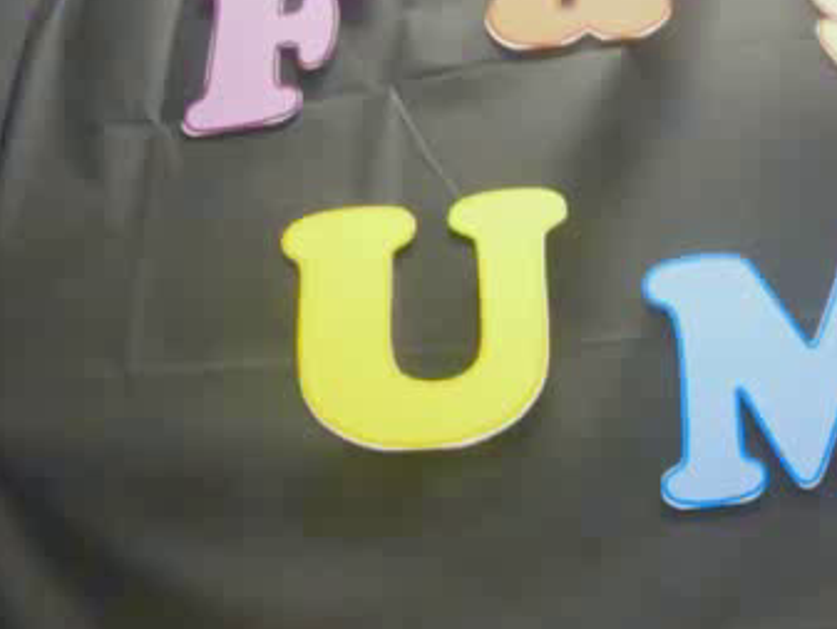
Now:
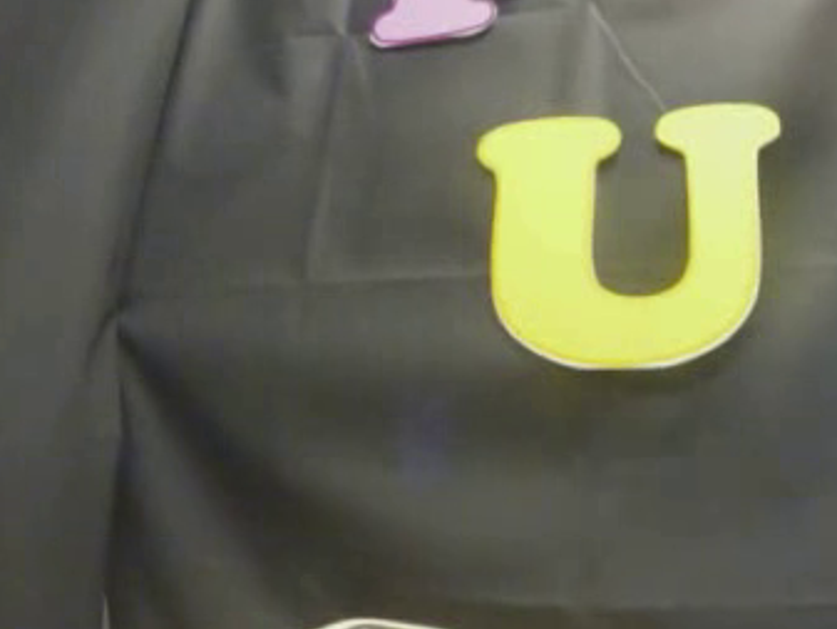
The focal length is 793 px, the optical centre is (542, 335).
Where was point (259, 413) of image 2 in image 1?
[94, 499]
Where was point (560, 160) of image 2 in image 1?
[358, 250]
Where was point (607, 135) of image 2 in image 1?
[402, 224]
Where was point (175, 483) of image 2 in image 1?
[23, 568]
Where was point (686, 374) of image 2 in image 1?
[486, 450]
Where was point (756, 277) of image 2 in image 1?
[546, 356]
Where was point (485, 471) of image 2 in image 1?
[305, 547]
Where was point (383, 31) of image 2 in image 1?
[194, 119]
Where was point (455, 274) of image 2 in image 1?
[265, 363]
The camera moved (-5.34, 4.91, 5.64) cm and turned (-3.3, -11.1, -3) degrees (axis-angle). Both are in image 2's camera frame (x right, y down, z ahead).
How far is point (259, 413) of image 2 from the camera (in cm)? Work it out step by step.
Same point in image 1: (94, 499)
Lens distortion: too large to triangulate
Depth by eye ≈ 94.4 cm
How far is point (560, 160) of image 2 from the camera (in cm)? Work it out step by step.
Same point in image 1: (358, 250)
Lens distortion: too large to triangulate
Depth by eye ≈ 92.2 cm
